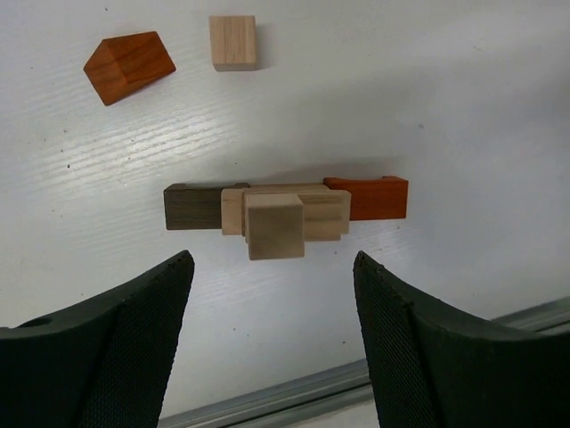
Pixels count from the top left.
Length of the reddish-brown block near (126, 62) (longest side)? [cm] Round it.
6

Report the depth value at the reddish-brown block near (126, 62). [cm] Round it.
23

